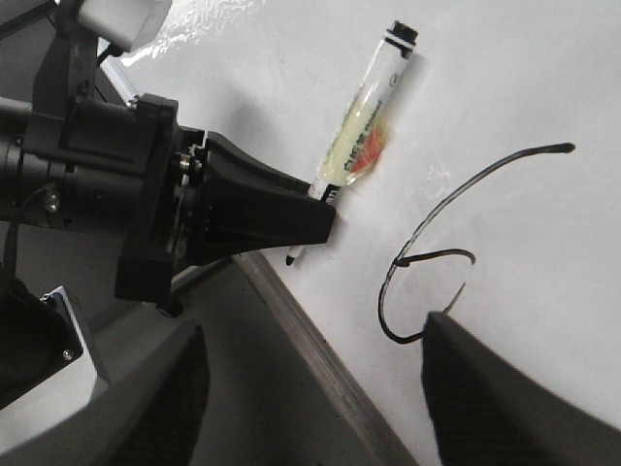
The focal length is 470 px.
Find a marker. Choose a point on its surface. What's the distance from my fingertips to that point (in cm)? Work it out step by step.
Where the fingertips would meet: pixel (317, 352), depth ≈ 11.7 cm
Marker: pixel (359, 143), depth ≈ 24.1 cm
Forward = object depth - fingertip depth = 24.1 - 11.7 = 12.4 cm
Right of the fingertips ≈ 2.2 cm
Down from the fingertips ≈ -7.2 cm
Straight-line distance = sqrt(forward^2 + right^2 + down^2) = sqrt(12.4^2 + 2.2^2 + (-7.2)^2) = 14.5 cm
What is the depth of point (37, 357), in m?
0.40
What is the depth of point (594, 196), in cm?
18.2
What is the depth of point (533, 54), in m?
0.20
